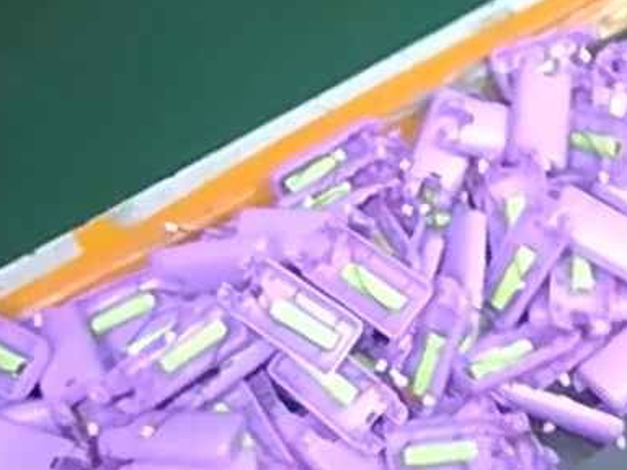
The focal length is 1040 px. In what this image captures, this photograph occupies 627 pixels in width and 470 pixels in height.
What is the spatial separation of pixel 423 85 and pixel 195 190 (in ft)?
0.623

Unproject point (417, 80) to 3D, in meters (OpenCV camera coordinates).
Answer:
(0.079, -0.117, 0.795)

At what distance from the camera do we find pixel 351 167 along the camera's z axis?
0.766 m

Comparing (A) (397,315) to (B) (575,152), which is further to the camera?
(B) (575,152)

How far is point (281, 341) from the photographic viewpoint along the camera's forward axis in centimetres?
68.8

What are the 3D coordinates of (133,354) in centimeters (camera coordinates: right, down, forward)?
(-12.0, 8.0, 70.0)

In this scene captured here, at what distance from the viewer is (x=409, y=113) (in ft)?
2.580

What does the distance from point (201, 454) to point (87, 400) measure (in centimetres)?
8.8

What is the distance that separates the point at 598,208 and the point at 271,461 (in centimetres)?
28.6

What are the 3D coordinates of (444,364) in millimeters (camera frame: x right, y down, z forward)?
(87, 86, 686)

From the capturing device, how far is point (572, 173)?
2.457 ft

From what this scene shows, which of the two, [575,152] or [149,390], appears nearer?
[149,390]

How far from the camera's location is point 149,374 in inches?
27.18

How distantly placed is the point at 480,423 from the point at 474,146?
0.651ft

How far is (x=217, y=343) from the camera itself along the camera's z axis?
0.688m

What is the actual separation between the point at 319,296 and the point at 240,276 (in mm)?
54

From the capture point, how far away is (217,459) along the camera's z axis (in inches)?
25.99

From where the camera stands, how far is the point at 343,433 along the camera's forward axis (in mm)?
680

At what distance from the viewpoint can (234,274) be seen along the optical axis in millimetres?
700

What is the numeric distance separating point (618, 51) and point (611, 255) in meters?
0.191
